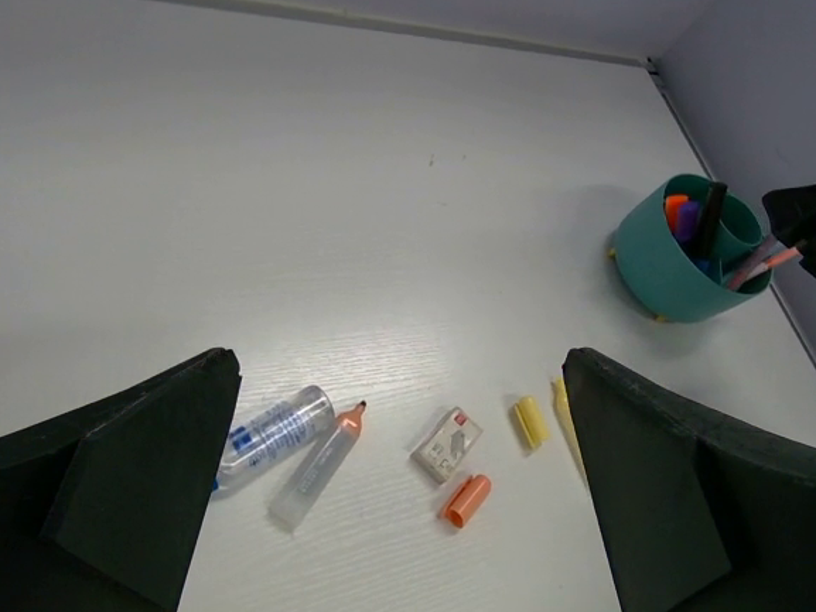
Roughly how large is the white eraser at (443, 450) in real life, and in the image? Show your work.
Physical size ≈ 5.3 cm
Opposite edges: (427, 470), (470, 420)
Size in the image = √((470 - 427)² + (470 - 420)²) = 66 px
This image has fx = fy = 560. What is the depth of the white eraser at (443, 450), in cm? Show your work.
Distance = focal length × physical size / size in the image = 560 × 5.3 / 66 = 45.0 cm
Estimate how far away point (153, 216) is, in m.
0.429
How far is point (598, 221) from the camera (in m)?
0.649
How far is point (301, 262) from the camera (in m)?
0.465
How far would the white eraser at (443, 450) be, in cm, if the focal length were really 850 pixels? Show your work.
Distance = focal length × physical size / size in the image = 850 × 5.3 / 66 = 68.3 cm
